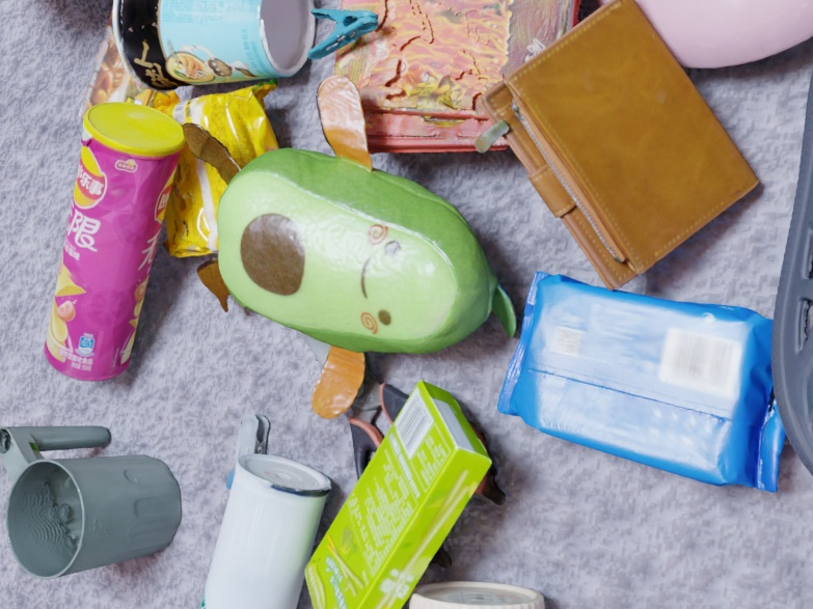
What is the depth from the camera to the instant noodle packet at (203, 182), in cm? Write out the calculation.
Edges: (211, 94), (211, 254)
Actual size parallel to the image plane ≈ 12.0 cm
Size in pixels = 254 - 94 = 160 px
Focal length ≈ 950 px
Distance from the camera = focal length · actual size / size in pixels = 950 · 12.0 / 160 = 71.2 cm
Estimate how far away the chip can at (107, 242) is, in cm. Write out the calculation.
Edges: (138, 104), (91, 381)
Actual size parallel to the image plane ≈ 21.1 cm
Size in pixels = √((138 - 91)² + (381 - 104)²) = 281 px
Distance from the camera = focal length · actual size / size in pixels = 950 · 21.1 / 281 = 71.3 cm
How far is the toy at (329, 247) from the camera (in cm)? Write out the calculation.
Edges: (186, 123), (347, 409)
Actual size parallel to the image plane ≈ 21.0 cm
Size in pixels = √((347 - 186)² + (409 - 123)²) = 328 px
Distance from the camera = focal length · actual size / size in pixels = 950 · 21.0 / 328 = 60.8 cm
